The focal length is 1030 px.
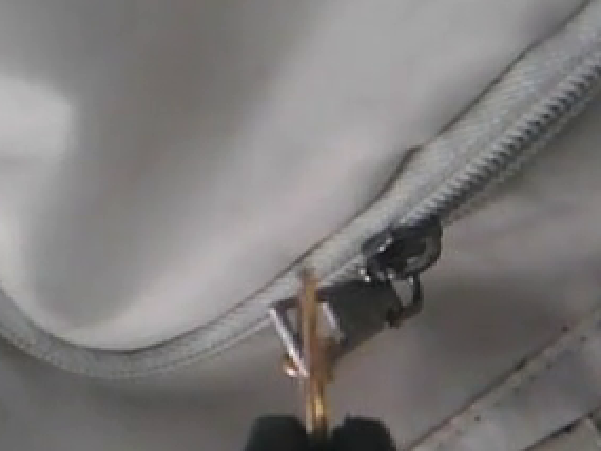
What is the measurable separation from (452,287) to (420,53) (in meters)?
0.038

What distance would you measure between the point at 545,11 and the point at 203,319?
72 mm

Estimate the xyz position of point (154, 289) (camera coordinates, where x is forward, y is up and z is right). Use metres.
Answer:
(0.171, -0.011, -0.024)

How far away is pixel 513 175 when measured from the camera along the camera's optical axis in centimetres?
16.8

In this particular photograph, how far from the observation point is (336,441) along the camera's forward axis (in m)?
0.108

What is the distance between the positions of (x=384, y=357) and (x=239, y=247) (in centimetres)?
2.9

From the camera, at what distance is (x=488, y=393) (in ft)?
0.533

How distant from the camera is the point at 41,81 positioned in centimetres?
16.3

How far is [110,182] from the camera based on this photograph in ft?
0.552

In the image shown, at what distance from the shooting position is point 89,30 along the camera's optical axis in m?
0.166

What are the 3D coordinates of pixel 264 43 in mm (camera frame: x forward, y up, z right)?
(172, 30, -6)

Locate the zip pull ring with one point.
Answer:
(359,312)

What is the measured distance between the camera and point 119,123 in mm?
167

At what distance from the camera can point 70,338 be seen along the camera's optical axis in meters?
0.173
